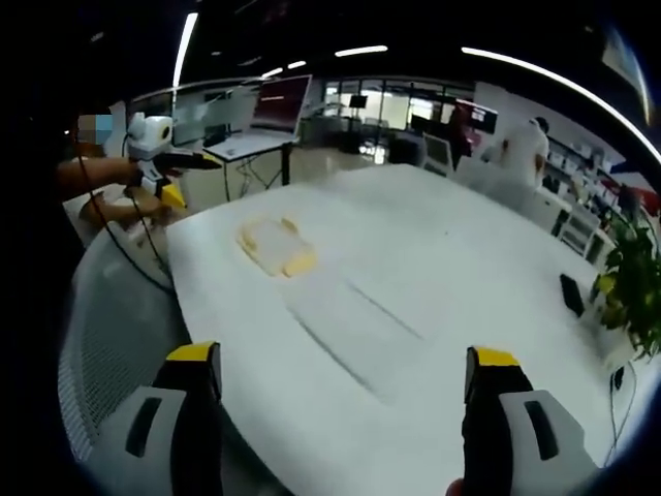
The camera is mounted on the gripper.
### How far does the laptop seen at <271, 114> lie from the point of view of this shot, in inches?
27.8 in

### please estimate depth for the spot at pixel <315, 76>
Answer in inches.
178.0 in

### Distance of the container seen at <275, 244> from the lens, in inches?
17.0 in

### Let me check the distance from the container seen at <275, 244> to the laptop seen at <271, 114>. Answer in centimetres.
60.9 cm

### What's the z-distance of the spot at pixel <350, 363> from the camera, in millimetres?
248 mm

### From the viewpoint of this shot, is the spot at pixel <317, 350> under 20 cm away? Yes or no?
no

